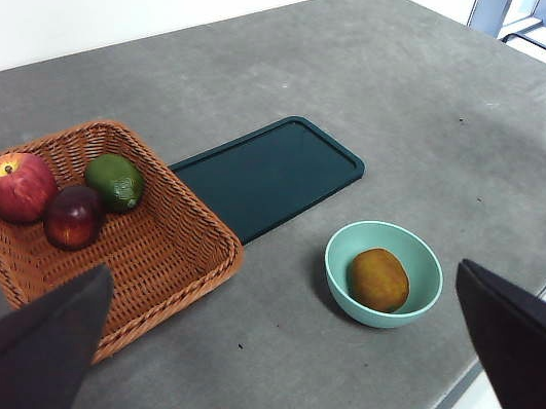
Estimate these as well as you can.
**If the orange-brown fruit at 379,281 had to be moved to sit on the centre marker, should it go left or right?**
left

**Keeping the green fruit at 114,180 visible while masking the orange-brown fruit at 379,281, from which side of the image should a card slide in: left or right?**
right

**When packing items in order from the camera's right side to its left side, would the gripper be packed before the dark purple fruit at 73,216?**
yes

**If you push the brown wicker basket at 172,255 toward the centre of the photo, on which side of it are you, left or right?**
left

